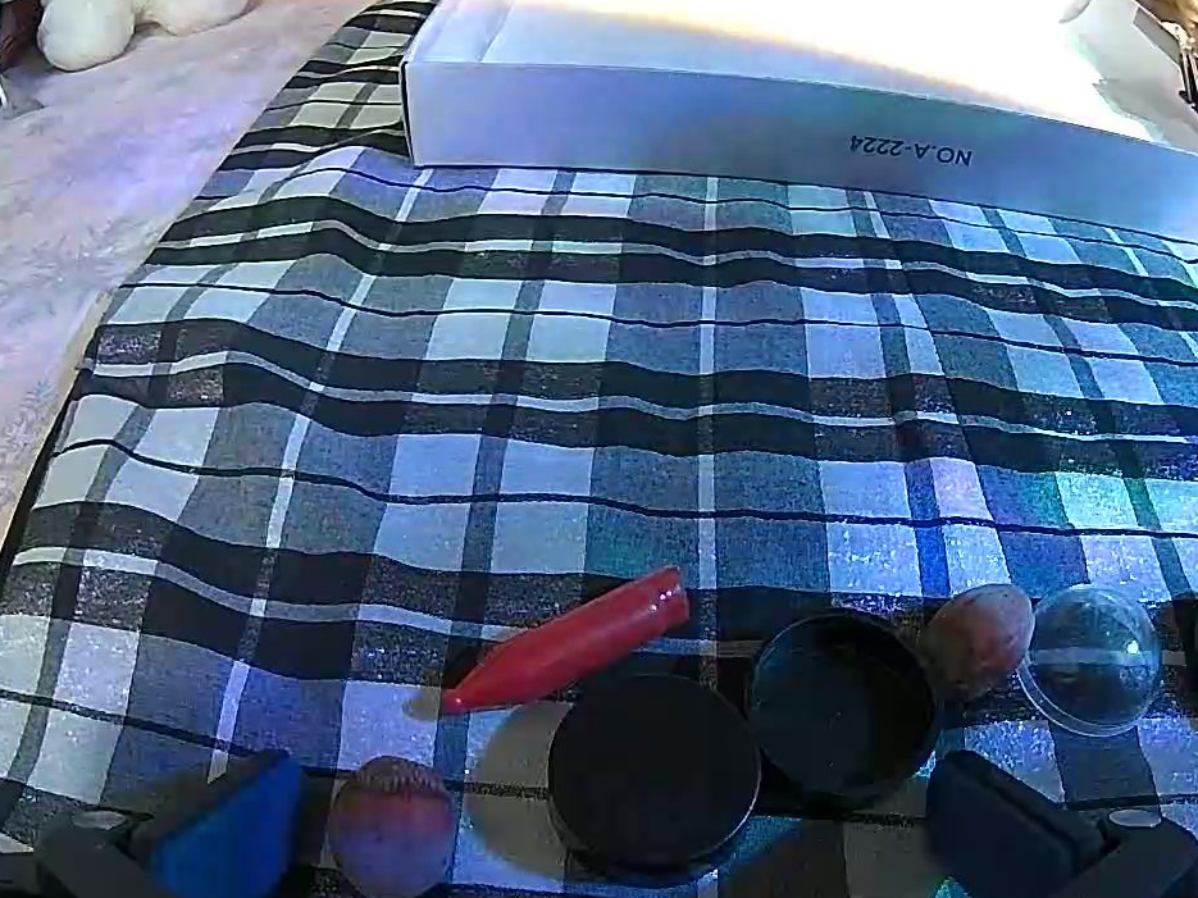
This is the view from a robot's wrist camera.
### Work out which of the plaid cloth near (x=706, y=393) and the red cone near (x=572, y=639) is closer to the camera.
Should be the red cone.

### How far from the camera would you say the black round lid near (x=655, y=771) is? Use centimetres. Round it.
Depth: 14 centimetres.

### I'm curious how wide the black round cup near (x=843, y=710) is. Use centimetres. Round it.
I'd put it at 3 centimetres.

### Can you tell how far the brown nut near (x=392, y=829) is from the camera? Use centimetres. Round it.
14 centimetres from the camera.

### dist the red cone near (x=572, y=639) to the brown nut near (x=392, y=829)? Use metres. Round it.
They're about 0.04 metres apart.

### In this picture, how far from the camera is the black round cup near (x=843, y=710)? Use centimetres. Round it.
Maybe 15 centimetres.

